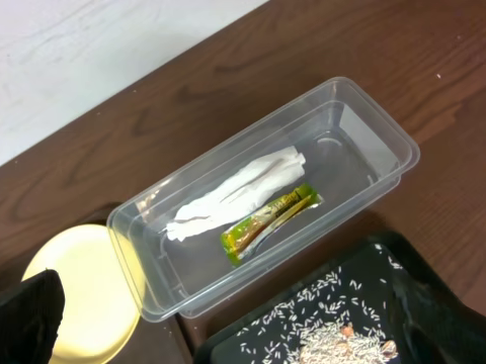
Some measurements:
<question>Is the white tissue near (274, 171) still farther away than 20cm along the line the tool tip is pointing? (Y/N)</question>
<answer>Y</answer>
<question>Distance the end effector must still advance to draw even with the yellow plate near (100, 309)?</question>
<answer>approx. 25.1cm</answer>
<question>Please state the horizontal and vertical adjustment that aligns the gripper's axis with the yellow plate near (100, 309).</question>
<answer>16.2cm left and 26.6cm down</answer>
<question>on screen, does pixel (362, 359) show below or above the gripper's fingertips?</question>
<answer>below</answer>
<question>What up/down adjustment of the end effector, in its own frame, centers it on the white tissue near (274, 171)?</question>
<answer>9.4cm down</answer>
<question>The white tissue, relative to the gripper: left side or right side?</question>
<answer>right</answer>
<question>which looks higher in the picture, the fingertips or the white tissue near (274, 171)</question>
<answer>the white tissue near (274, 171)</answer>
